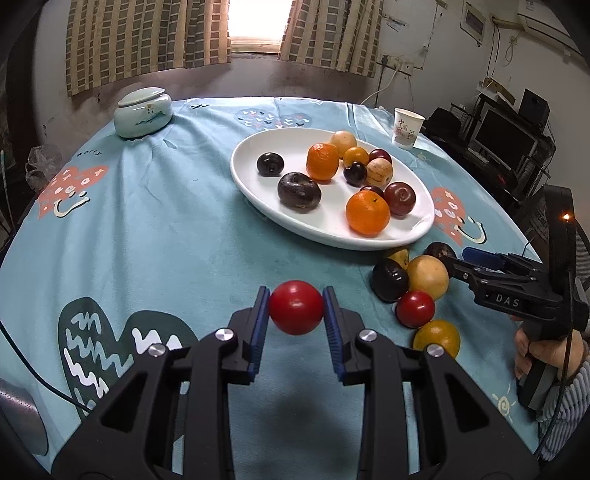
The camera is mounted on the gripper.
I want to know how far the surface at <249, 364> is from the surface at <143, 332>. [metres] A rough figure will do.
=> about 0.11 metres
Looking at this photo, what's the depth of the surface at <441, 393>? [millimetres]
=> about 43 millimetres
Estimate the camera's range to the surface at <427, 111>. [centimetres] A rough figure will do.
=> about 111 centimetres
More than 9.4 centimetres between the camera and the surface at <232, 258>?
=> yes
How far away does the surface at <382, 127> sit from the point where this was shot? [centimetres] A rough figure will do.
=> about 52 centimetres
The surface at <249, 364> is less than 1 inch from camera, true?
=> no
